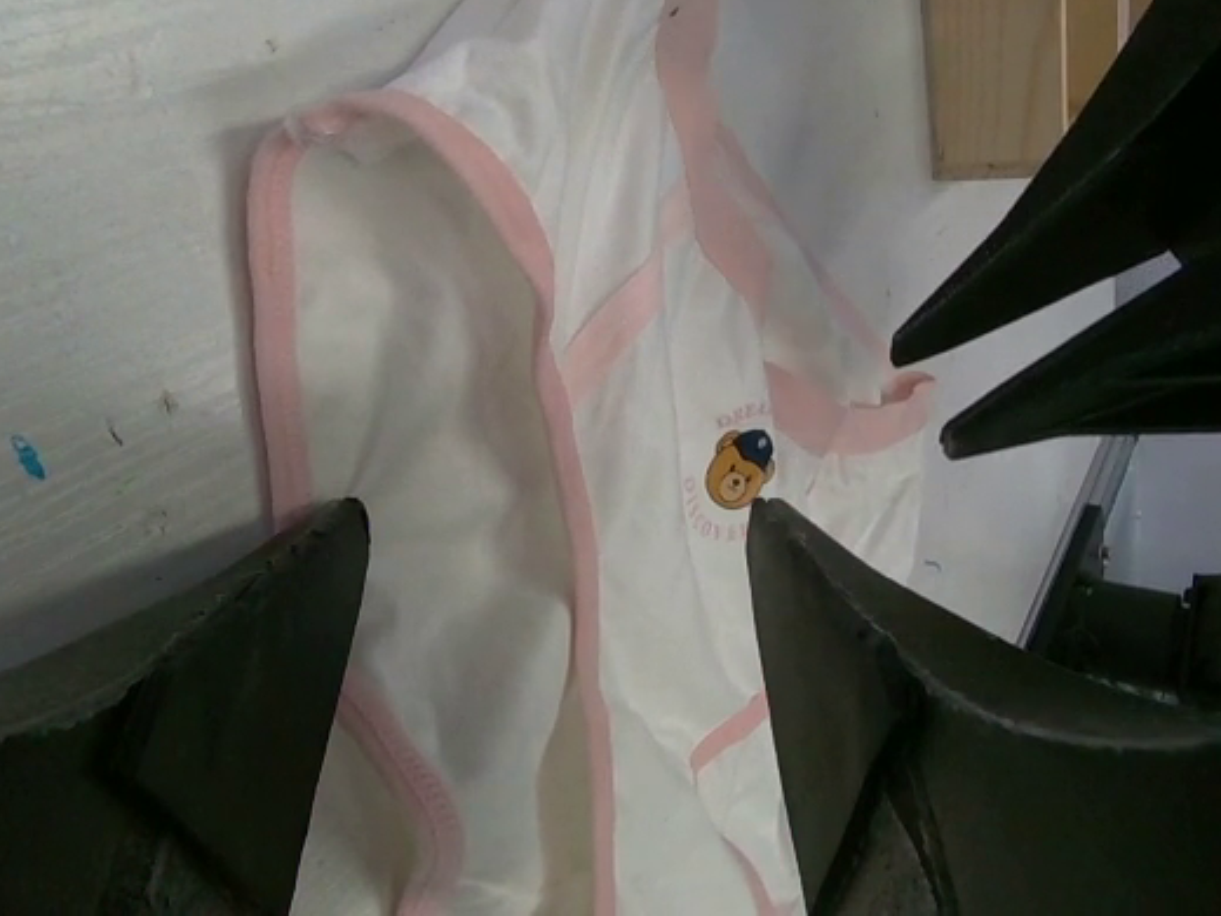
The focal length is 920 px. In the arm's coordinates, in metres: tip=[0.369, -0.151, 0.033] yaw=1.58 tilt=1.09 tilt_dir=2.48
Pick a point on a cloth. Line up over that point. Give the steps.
Cloth: at (552, 339)
Where the gripper would land: (434, 485)
Offset right in the picture ~ 0.023 m
Offset up in the picture ~ 0.026 m
Picture right, in the arm's axes = (cos(yaw), sin(yaw)) = (cos(1.58), sin(1.58)) = (-0.009, 1.000)
Picture up, in the arm's axes = (-sin(yaw), cos(yaw)) = (-1.000, -0.009)
Move = offset right * picture right + offset up * picture up = 0.023 * (-0.009, 1.000) + 0.026 * (-1.000, -0.009) = (-0.026, 0.023) m
Goal = tip + move = (0.369, -0.151) + (-0.026, 0.023) = (0.343, -0.128) m
Distance to move = sqrt((-0.026)**2 + 0.023**2) = 0.035 m
Already lined up (within 0.02 m)? 0.035 >= 0.02, so no
